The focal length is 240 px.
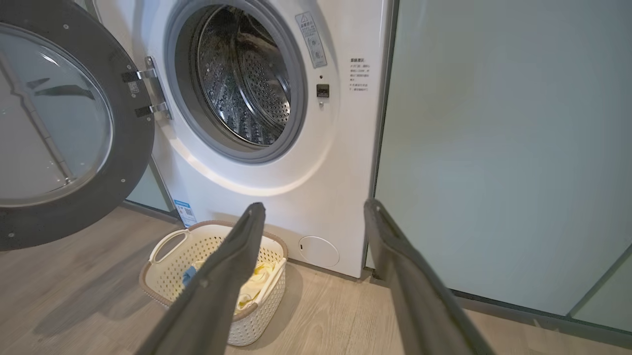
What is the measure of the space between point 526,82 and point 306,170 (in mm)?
374

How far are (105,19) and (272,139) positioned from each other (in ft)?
1.37

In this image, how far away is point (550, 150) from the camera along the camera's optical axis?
0.33 meters

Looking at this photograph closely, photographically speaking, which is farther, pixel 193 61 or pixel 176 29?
pixel 193 61

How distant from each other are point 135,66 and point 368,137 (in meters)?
0.50

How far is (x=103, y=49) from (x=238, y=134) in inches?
11.73

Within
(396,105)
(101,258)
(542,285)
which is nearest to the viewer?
(396,105)

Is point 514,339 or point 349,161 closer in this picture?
point 349,161

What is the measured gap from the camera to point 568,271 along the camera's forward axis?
413 millimetres

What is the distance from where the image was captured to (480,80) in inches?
12.53

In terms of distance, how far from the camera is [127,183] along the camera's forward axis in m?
0.53

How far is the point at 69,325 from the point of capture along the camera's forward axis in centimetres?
55.7

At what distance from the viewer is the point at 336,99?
409 mm

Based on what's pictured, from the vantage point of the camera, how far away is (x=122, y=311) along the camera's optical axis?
585 mm

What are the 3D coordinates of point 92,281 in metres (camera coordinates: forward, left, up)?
(0.670, 0.648, -0.307)

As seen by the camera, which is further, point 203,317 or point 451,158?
point 451,158

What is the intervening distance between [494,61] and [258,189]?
50.2 cm

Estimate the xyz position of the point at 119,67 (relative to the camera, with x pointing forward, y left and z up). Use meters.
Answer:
(0.465, 0.390, 0.215)

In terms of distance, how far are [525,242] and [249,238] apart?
20.40 inches

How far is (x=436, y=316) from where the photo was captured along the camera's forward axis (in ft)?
0.20

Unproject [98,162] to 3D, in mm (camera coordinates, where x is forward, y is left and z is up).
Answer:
(476, 439, 26)

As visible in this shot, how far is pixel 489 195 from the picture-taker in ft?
1.29

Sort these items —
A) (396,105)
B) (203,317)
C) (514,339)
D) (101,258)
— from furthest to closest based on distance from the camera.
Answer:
(101,258)
(514,339)
(396,105)
(203,317)
